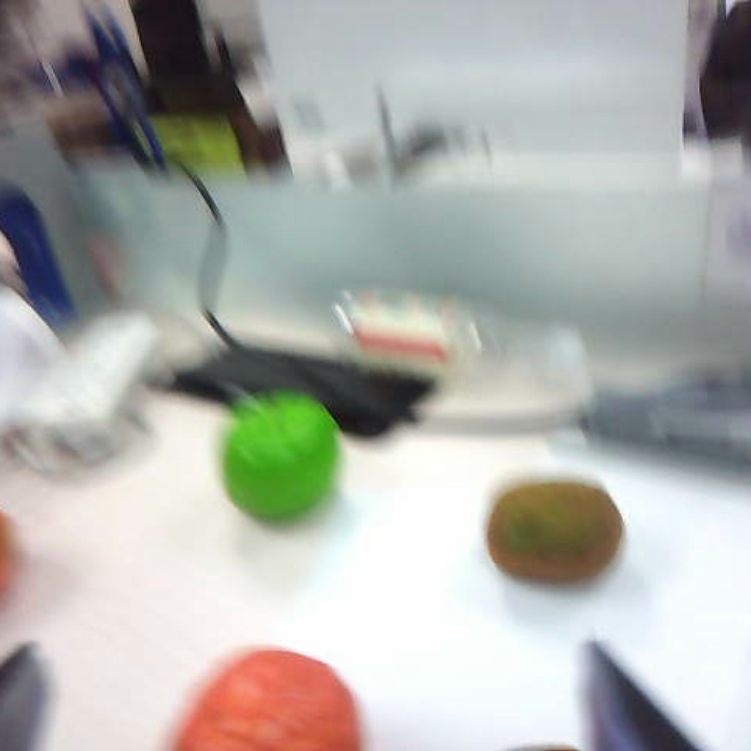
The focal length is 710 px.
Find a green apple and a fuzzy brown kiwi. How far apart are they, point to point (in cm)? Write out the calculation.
Green apple: pixel (280, 446), depth ≈ 41.9 cm
Fuzzy brown kiwi: pixel (551, 531), depth ≈ 35.0 cm
Difference across the image ≈ 14.7 cm
Depth difference = 41.9 - 35.0 = 6.9 cm
Distance = sqrt(difference across the image^2 + depth difference^2) = sqrt(14.7^2 + 6.9^2) = 16.2 cm
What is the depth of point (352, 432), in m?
0.54
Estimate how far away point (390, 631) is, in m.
0.36
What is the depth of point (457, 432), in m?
0.52
